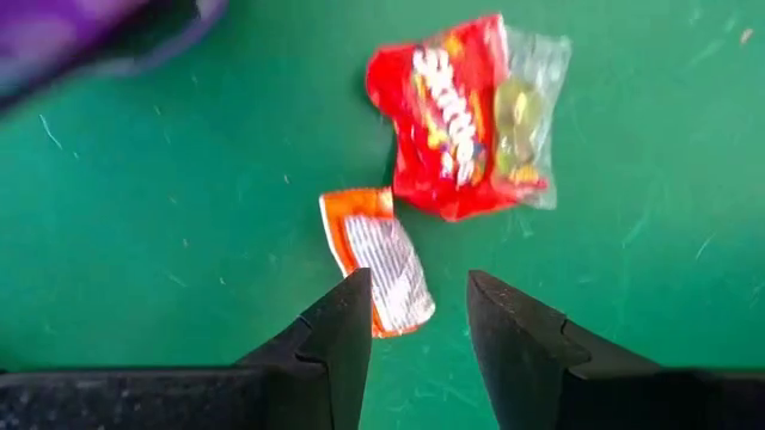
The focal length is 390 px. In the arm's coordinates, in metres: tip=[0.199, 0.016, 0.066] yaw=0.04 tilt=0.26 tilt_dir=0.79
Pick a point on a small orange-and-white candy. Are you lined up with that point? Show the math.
Small orange-and-white candy: at (377, 258)
Where the gripper would land: (386, 242)
Error right in the picture ≈ -0.004 m
Error up in the picture ≈ -0.007 m
Picture right, in the arm's axes = (cos(yaw), sin(yaw)) = (cos(0.04), sin(0.04)) = (0.999, 0.040)
Picture up, in the arm's axes = (-sin(yaw), cos(yaw)) = (-0.040, 0.999)
Move = error right × picture right + error up × picture up = -0.004 × (0.999, 0.040) + (-0.007) × (-0.040, 0.999) = (-0.004, -0.007) m
Goal = tip + move = (0.199, 0.016) + (-0.004, -0.007) = (0.195, 0.009) m
Distance to move = √((-0.004)² + (-0.007)²) = 0.008 m
Lined up (within 0.02 m)? 0.008 < 0.02, so yes
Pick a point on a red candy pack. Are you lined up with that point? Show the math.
Red candy pack: at (460, 114)
Where the gripper would land: (386, 242)
Error right in the picture ≈ 0.031 m
Error up in the picture ≈ 0.053 m
Picture right, in the arm's axes = (cos(yaw), sin(yaw)) = (cos(0.04), sin(0.04)) = (0.999, 0.040)
Picture up, in the arm's axes = (-sin(yaw), cos(yaw)) = (-0.040, 0.999)
Move = error right × picture right + error up × picture up = 0.031 × (0.999, 0.040) + 0.053 × (-0.040, 0.999) = (0.029, 0.054) m
Goal = tip + move = (0.199, 0.016) + (0.029, 0.054) = (0.228, 0.070) m
Distance to move = √(0.029² + 0.054²) = 0.061 m
Lined up (within 0.02 m)? 0.061 ≥ 0.02, so no
